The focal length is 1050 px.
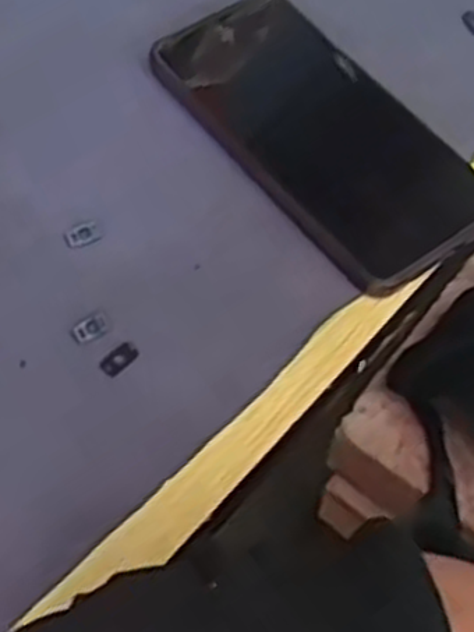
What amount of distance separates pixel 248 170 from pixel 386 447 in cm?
18.4

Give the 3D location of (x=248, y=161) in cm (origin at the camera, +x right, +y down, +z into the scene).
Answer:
(0.5, -6.6, 44.6)

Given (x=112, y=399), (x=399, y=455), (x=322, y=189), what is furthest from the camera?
(x=399, y=455)

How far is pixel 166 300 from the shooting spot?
41.7cm

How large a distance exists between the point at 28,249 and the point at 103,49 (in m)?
0.12

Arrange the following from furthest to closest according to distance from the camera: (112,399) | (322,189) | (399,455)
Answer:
(399,455) > (322,189) > (112,399)

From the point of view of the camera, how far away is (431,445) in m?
0.54

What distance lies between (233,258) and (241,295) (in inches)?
0.68

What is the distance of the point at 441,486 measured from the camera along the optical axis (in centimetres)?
54.0

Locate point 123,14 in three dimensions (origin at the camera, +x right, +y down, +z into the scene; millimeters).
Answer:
(-55, -146, 498)

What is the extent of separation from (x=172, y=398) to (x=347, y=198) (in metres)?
0.12

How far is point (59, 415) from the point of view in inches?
15.61

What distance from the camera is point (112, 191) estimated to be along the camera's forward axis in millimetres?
441

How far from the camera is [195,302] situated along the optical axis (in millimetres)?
416

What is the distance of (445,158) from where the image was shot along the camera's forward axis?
1.485 feet

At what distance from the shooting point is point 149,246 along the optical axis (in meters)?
0.43

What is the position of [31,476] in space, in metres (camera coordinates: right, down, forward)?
(-0.075, 0.058, 0.387)

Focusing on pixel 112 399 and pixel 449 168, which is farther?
pixel 449 168

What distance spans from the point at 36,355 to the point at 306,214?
0.12 m

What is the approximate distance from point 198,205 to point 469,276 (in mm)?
231

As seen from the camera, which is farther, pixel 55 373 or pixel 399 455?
pixel 399 455

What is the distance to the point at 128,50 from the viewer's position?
48.5 cm

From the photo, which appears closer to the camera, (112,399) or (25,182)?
(112,399)
